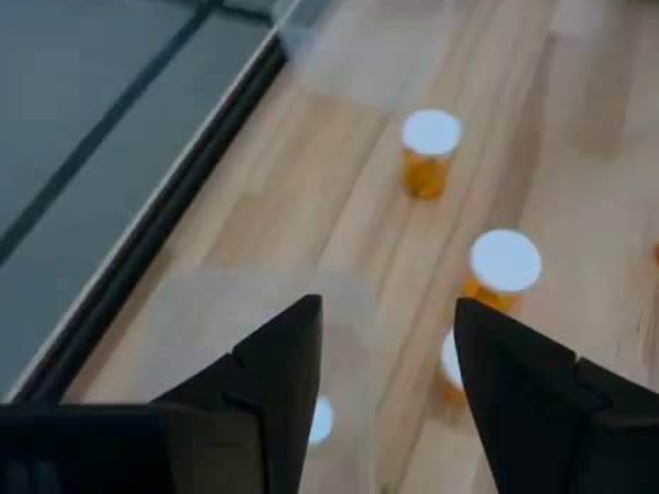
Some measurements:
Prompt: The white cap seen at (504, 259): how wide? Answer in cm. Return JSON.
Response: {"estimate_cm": 4.5}

